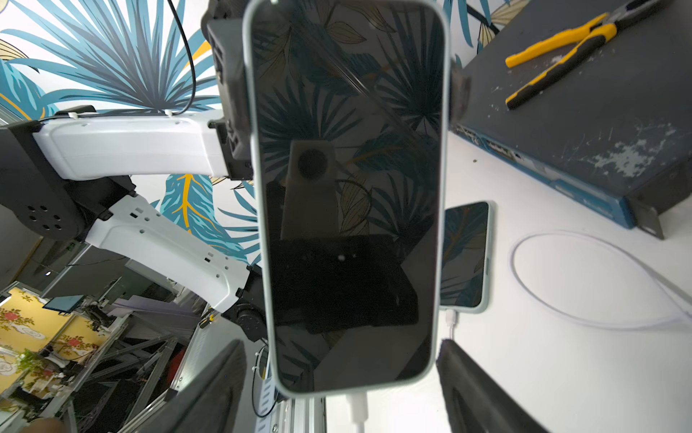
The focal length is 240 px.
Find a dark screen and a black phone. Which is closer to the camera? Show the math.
Dark screen: at (348, 187), depth ≈ 9.2 cm
Black phone: at (465, 254), depth ≈ 31.5 cm
Comparison: 9.2 < 31.5
Answer: dark screen
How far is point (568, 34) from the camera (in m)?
0.342
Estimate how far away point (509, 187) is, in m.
0.339
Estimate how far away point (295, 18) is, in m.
0.083
